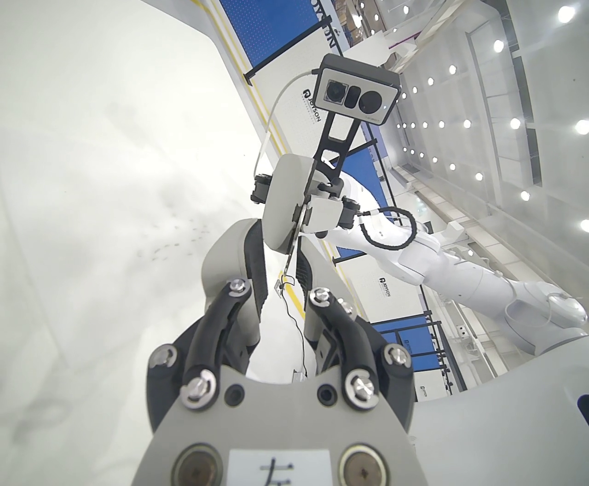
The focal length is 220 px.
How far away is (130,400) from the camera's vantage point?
0.624ft

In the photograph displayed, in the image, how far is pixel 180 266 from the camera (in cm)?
27.9

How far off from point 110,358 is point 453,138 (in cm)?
647.2

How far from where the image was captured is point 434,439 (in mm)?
295

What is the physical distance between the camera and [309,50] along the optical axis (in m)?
2.352

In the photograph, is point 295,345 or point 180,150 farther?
point 295,345

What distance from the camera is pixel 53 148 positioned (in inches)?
7.20

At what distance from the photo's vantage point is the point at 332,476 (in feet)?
0.152

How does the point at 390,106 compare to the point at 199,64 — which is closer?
the point at 390,106

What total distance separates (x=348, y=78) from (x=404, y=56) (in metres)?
5.819

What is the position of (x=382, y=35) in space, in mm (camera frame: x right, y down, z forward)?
(1779, -3838, 3803)

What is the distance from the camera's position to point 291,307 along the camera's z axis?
2083 mm

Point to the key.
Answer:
(291, 250)

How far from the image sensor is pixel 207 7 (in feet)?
7.206

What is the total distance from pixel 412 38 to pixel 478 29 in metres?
1.162

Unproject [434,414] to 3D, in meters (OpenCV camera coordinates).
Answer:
(0.238, 0.275, 0.333)

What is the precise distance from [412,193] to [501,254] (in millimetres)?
2514

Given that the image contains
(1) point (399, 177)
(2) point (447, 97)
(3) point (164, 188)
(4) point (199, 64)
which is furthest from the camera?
(1) point (399, 177)
